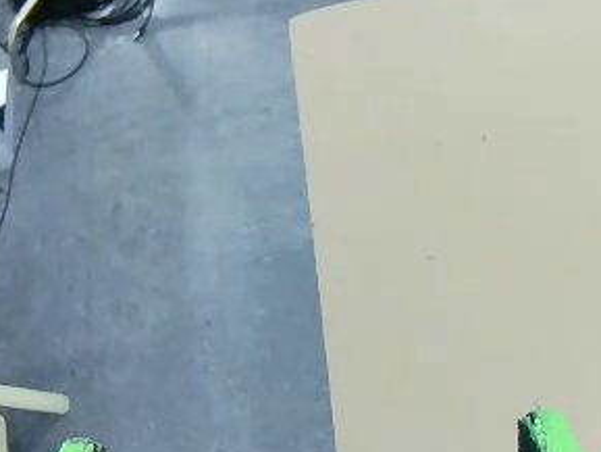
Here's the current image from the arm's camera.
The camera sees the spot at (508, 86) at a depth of 53 centimetres.
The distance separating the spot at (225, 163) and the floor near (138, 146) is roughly 22 centimetres.
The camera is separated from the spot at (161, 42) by 175 centimetres.
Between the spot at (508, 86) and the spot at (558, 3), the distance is 9 centimetres.
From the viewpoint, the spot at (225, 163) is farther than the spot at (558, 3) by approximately 103 centimetres.
